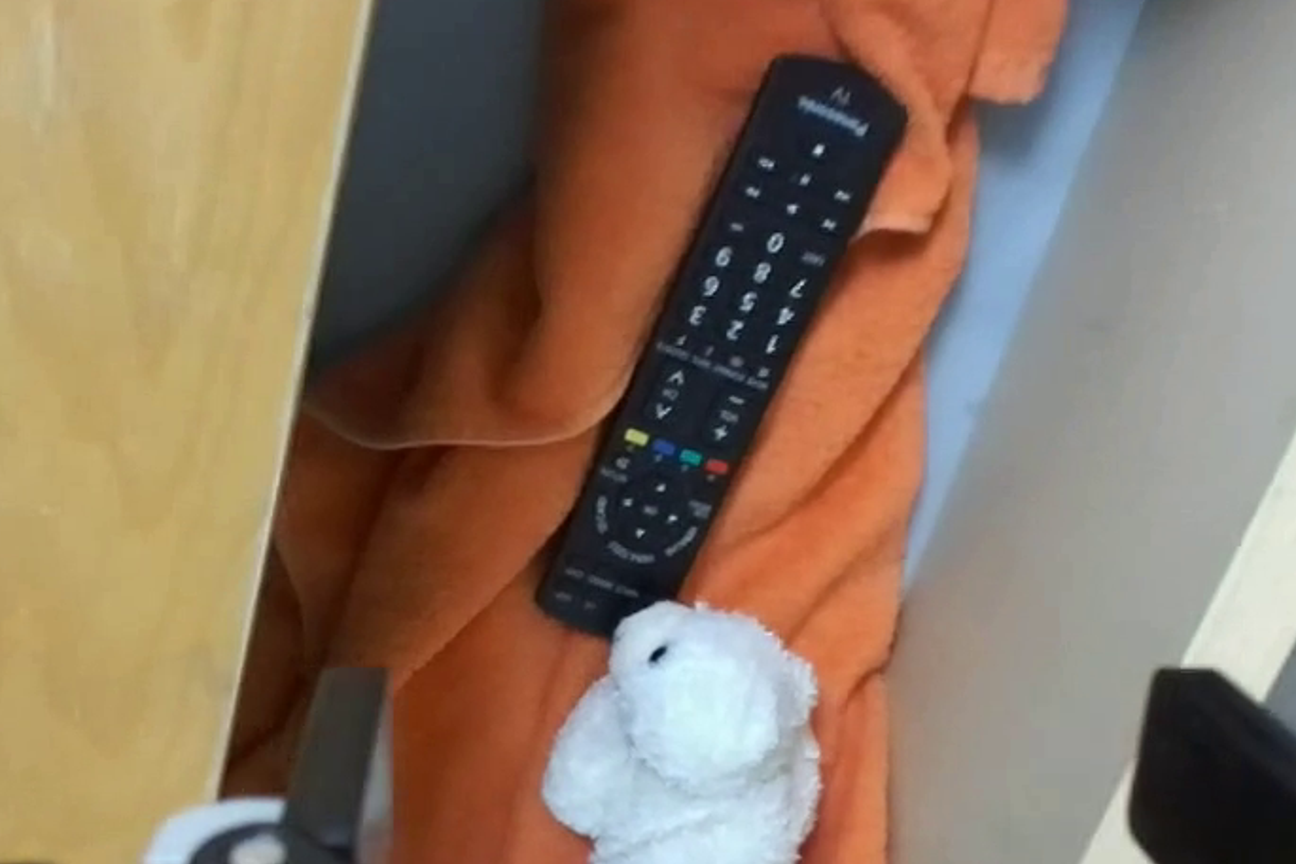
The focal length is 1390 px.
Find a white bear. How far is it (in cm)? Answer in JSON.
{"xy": [682, 808], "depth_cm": 48.4}
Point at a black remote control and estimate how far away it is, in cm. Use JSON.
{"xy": [729, 326], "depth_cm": 46.9}
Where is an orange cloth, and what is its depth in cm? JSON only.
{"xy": [445, 545], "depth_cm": 48.7}
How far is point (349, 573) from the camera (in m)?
0.523
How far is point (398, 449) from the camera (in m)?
0.474
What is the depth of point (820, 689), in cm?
52.0
